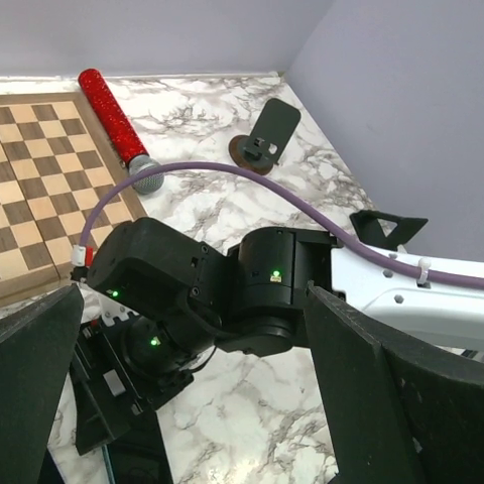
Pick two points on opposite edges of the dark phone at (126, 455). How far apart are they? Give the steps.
Actual span ≈ 6.0 cm
Edge pixels: (106, 460), (163, 446)
Span in pixels = √((163 − 106)² + (460 − 446)²) = 59 px
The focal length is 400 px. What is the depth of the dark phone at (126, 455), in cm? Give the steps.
Depth = focal length × actual span / span in pixels = 400 × 6.0 / 59 = 40.7 cm
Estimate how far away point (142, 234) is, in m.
0.264
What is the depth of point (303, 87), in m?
0.944
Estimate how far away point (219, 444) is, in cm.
46.6
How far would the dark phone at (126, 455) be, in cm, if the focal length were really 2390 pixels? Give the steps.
Depth = focal length × actual span / span in pixels = 2390 × 6.0 / 59 = 243.1 cm
